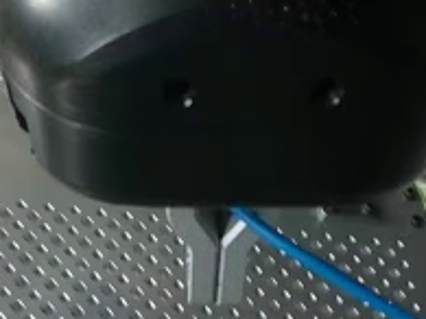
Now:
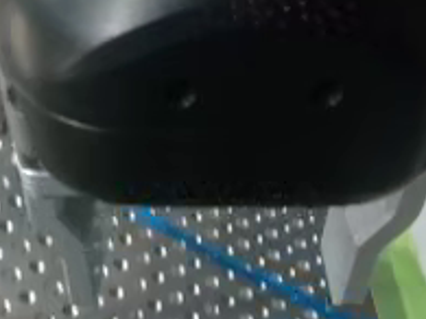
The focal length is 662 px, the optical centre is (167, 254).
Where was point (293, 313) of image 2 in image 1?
out of view
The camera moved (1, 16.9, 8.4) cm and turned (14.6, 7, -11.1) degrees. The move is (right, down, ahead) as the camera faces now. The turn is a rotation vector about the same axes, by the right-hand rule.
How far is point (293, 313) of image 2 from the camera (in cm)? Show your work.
Same point in image 1: out of view, so can't triangulate
Depth by eye ≈ 36.0 cm
